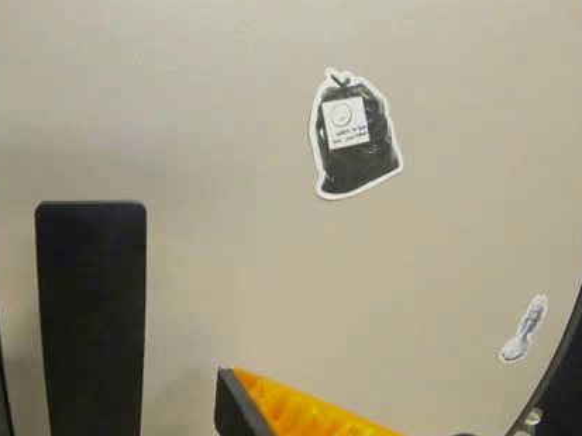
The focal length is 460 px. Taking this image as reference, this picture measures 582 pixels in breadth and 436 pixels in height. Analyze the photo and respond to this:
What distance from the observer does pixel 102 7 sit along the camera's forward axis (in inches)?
5.08

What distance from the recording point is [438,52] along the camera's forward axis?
0.19 m

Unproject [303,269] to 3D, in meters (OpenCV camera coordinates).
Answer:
(0.006, 0.022, 0.180)

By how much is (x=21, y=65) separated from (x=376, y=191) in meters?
0.14

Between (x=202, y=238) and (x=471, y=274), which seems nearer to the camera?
(x=202, y=238)

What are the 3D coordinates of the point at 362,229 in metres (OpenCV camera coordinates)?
(0.030, 0.006, 0.188)

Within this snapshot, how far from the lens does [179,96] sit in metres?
0.15

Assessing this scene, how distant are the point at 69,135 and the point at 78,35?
3.9 cm

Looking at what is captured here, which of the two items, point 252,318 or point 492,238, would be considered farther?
point 492,238

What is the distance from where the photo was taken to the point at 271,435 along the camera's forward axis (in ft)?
0.37

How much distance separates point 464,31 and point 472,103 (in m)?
0.04

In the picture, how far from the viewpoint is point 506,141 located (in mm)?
219

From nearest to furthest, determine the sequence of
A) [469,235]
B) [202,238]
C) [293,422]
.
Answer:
[293,422], [202,238], [469,235]

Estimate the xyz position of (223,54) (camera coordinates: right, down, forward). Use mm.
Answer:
(-20, -65, 150)

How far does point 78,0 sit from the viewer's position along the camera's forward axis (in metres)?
0.12

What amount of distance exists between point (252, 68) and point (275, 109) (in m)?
0.02

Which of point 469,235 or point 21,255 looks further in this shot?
point 469,235

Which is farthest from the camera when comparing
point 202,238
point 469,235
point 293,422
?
point 469,235

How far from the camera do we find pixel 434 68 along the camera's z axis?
7.50 inches

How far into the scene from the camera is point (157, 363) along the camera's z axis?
163 millimetres

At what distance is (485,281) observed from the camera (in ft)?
0.76

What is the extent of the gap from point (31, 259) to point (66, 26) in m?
0.09

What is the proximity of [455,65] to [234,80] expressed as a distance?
0.11m
